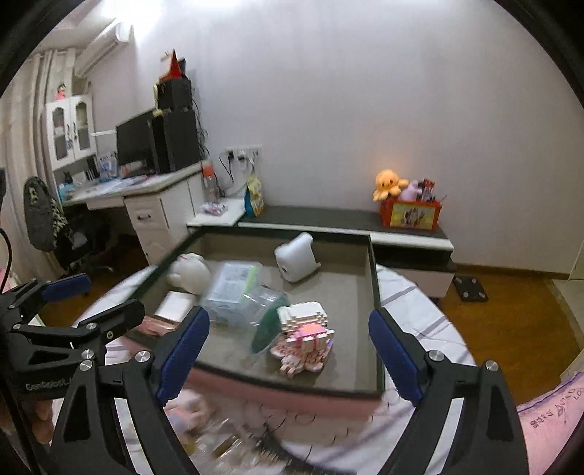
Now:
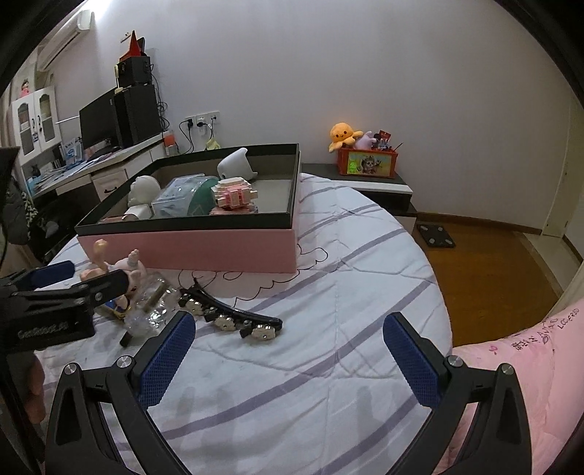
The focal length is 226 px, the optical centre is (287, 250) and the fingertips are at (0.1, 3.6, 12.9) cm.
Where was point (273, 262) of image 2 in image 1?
[349, 410]
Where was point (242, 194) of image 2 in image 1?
[318, 341]
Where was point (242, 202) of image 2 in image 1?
[316, 348]
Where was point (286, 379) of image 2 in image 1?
out of view
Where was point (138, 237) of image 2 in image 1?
[195, 370]
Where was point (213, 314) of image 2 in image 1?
[289, 467]
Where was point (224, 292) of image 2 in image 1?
[297, 437]
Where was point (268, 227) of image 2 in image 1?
[353, 397]
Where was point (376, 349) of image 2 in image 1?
out of view
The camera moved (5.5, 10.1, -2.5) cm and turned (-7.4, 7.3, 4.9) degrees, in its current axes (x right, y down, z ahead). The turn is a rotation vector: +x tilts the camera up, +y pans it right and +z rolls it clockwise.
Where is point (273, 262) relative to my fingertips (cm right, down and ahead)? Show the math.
Match in image 1: (349, 410)
Lens distortion: too large to triangulate
Depth ≈ 19.0 cm
Right of the camera = (x - centre x) × depth / focal length = (273 - 287) × 19.0 / 226 = -1.2 cm
Down from the camera = (y - centre y) × depth / focal length = (262 - 250) × 19.0 / 226 = 1.0 cm
Offset = (right, down, depth) - fingertips = (-1.2, 1.0, 19.0) - (0.1, 3.6, 12.9) = (-1.3, -2.6, 6.1) cm
Between the fingers? no
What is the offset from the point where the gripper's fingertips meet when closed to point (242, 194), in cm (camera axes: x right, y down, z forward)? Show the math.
Match in image 1: (318, 341)
Lens distortion: small
Without the rotation = (318, 341) rotated by (7.4, -7.3, -4.9) degrees = (294, 306)
Parallax in y = 306 - 194 = 112 px
Pixels from centre = 306 - 250 = 56 px
Depth = (focal length × move down - pixels from centre × move ahead) / parallax = (226 × 10.1 - 56 × (-2.5)) / 112 = (2282.6 - (-140)) / 112 = 2422.6 / 112 = 21.6 cm
Right of the camera ≈ -4.4 cm
Down from the camera ≈ -5.6 cm
Offset = (right, down, depth) - fingertips = (-4.4, -5.6, 21.6) - (0.1, 3.6, 12.9) = (-4.5, -9.2, 8.7) cm
Between the fingers? no
